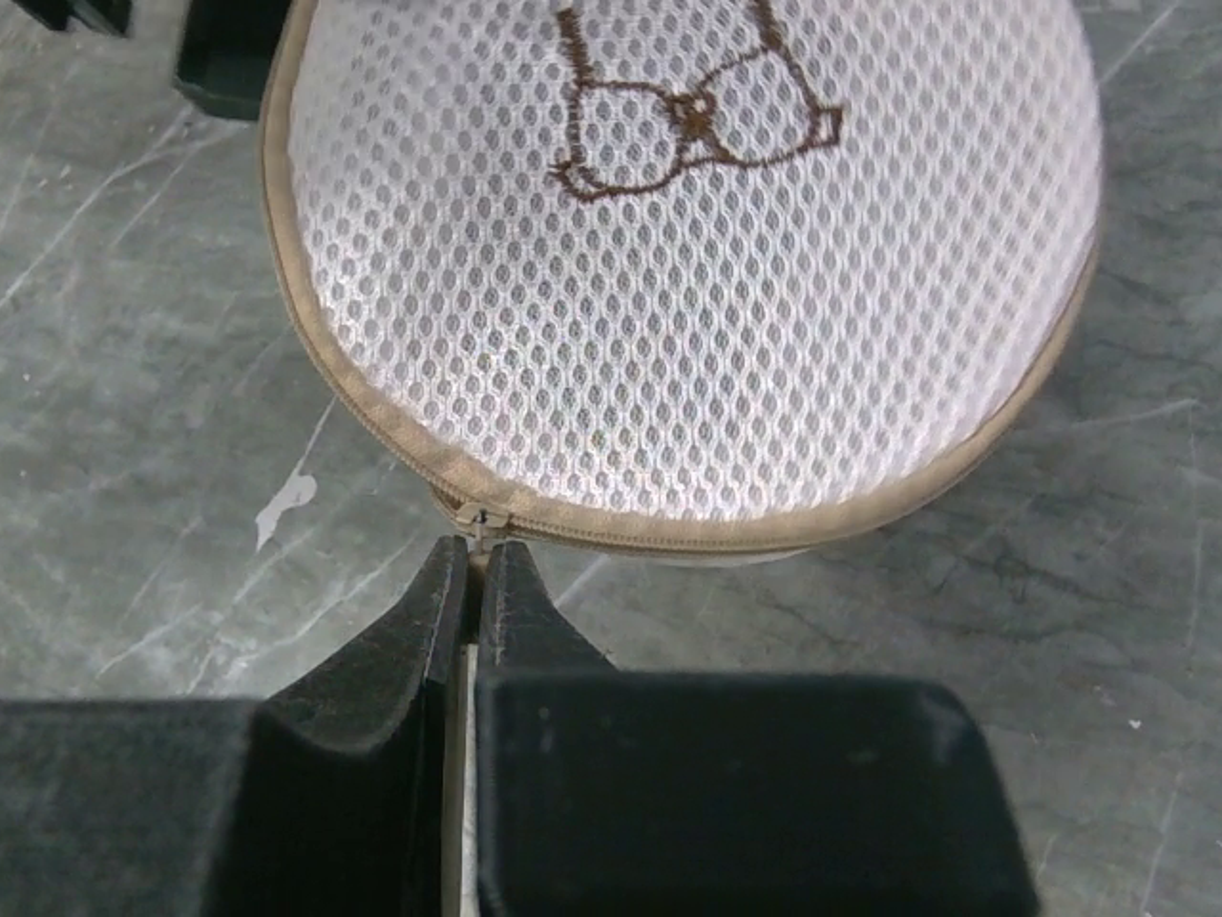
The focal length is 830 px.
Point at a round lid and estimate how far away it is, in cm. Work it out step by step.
Location: (686, 234)
Edge pixels: (281, 277), (1085, 277)
Apparent size = 1085 − 281 = 804 px
Real size ≈ 14.7 cm
Distance = focal length × real size / apparent size = 830 × 14.7 / 804 = 15.2 cm
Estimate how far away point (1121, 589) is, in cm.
22.5
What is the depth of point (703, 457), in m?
0.148
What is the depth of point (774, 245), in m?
0.151
